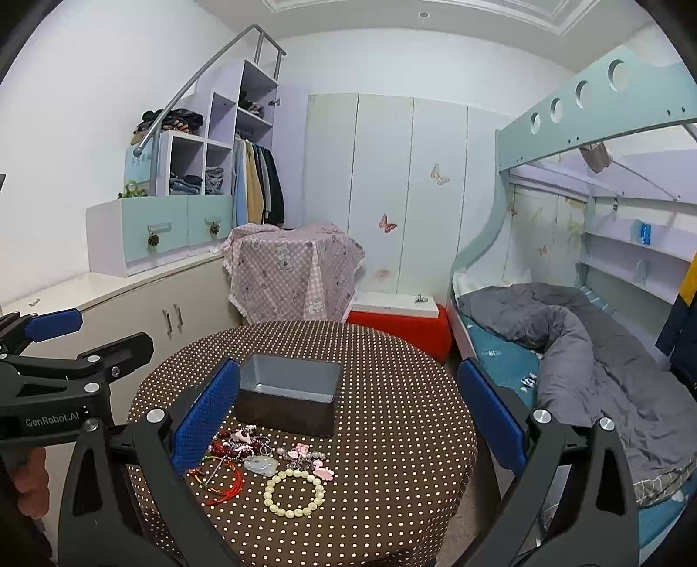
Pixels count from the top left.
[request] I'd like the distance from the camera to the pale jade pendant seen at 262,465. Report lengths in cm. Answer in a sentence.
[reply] The estimated depth of the pale jade pendant seen at 262,465 from the camera is 25.4 cm.
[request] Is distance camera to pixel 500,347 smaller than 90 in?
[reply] yes
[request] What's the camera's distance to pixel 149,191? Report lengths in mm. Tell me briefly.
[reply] The distance between the lens and pixel 149,191 is 845 mm.
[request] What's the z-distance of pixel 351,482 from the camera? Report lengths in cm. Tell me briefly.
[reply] Measured from the camera, pixel 351,482 is 25.0 cm away.
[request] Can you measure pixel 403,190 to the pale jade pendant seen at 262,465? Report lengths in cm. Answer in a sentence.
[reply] The distance separating pixel 403,190 and the pale jade pendant seen at 262,465 is roughly 176.8 cm.
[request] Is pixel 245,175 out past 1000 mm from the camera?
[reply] yes
